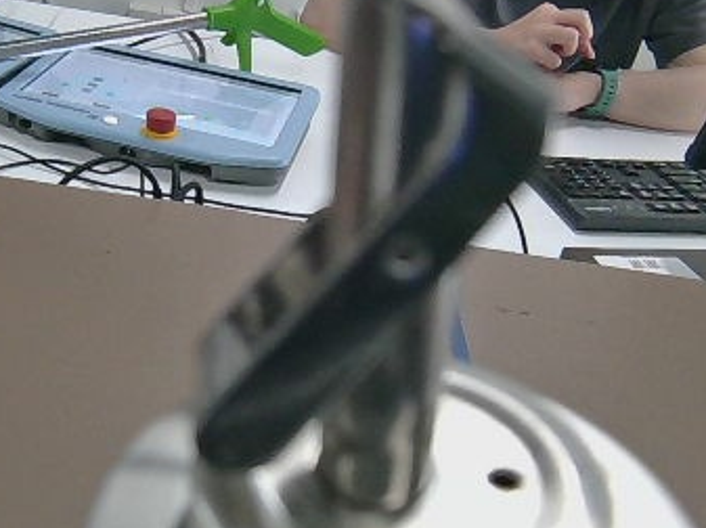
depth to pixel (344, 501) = 16.2 cm
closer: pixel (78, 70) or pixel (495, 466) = pixel (495, 466)
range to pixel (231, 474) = 16.4 cm
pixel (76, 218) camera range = 60.5 cm
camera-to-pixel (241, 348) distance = 15.3 cm
